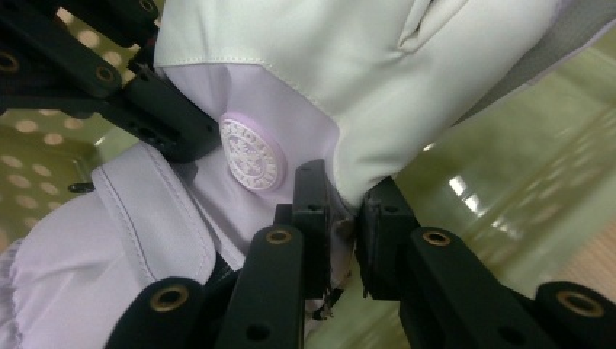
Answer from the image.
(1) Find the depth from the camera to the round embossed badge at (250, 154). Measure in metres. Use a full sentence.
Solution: The camera sees the round embossed badge at (250, 154) at a depth of 0.094m.
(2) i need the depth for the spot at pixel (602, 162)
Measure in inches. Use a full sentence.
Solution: The spot at pixel (602, 162) has a depth from the camera of 5.6in.
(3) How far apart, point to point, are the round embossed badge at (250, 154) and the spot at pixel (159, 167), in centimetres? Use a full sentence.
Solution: From the round embossed badge at (250, 154) to the spot at pixel (159, 167) it is 3.9cm.
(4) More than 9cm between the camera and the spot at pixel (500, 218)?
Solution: Yes
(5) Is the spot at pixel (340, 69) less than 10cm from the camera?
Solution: Yes
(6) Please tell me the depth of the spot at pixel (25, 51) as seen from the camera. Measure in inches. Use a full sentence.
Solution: Seen from the camera, the spot at pixel (25, 51) lies at a depth of 3.3in.
